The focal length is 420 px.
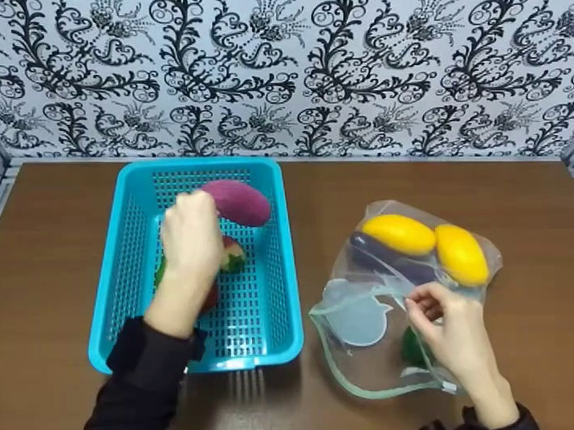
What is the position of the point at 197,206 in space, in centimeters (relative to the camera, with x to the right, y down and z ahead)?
(-8.8, -0.8, 40.6)

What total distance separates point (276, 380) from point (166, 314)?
0.892 feet

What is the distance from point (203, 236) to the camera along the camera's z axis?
400 millimetres

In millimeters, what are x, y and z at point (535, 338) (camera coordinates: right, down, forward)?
(384, 192, 673)

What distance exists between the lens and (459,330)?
43.1cm

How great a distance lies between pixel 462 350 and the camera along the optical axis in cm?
42.4

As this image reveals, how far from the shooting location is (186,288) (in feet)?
1.260

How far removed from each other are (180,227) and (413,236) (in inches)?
17.10

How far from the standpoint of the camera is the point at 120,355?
0.369m

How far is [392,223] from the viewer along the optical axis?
2.332 ft

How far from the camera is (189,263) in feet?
1.279

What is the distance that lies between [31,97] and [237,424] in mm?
659

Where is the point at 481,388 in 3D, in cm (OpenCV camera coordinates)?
(18.8, 16.9, 41.6)

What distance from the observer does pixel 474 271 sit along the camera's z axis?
67.4 cm

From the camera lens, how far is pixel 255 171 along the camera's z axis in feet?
2.342
